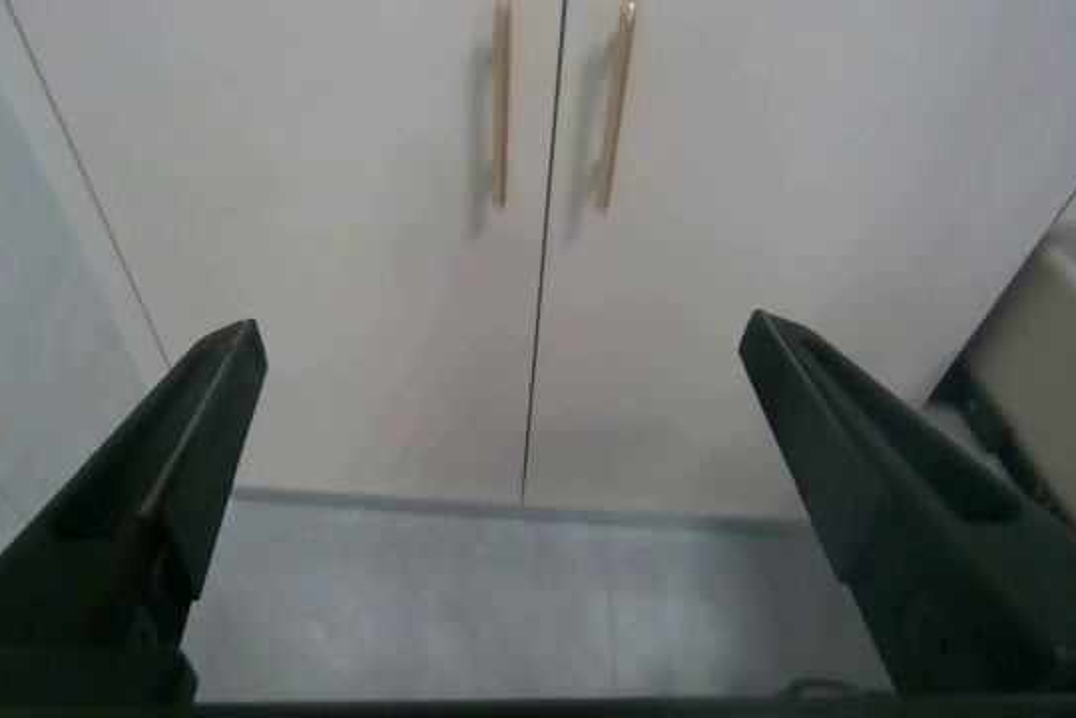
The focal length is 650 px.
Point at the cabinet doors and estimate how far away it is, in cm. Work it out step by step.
Location: (720, 260)
Opposite edges: (546, 260), (1023, 260)
Apparent size = 1023 - 546 = 477 px
Actual size ~ 38.2 cm
Distance from the camera = focal length * actual size / apparent size = 650 * 38.2 / 477 = 52.1 cm
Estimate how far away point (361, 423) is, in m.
0.732
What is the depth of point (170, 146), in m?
0.512
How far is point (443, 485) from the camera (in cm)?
80.2
